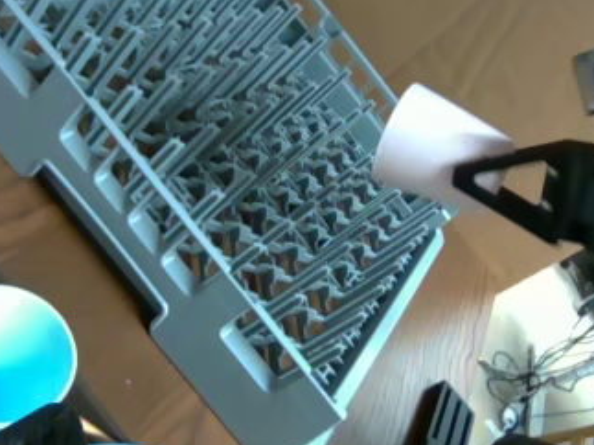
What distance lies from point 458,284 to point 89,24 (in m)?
0.616

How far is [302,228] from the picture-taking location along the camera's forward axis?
0.668 meters

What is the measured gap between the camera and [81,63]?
0.546 metres

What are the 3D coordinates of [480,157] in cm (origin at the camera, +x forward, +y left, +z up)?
(39.4, -12.4, 4.4)

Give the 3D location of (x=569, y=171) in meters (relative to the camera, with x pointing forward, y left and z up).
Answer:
(0.350, -0.165, 0.031)

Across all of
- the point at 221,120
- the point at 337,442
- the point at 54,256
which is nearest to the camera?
the point at 54,256

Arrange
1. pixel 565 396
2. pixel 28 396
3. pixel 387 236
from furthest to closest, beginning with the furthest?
1. pixel 565 396
2. pixel 387 236
3. pixel 28 396

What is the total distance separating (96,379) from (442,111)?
0.310m

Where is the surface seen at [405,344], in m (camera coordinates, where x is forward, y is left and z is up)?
(0.724, -0.134, -0.150)

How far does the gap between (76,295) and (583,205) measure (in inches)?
14.36

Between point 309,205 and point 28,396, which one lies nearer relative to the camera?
point 28,396

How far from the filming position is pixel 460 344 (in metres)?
0.815

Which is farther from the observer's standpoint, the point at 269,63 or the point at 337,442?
the point at 269,63

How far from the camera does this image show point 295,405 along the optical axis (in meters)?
0.453

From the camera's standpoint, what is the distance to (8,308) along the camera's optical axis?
0.343 metres

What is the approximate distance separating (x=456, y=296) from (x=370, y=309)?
261 mm

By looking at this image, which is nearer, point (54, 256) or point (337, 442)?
point (54, 256)

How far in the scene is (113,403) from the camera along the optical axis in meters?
0.439

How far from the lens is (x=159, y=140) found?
585 mm

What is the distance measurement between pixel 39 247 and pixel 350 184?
16.16 inches

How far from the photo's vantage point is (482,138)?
1.300 feet

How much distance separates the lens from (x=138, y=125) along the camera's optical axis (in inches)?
22.26

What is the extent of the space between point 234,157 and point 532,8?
1.581ft
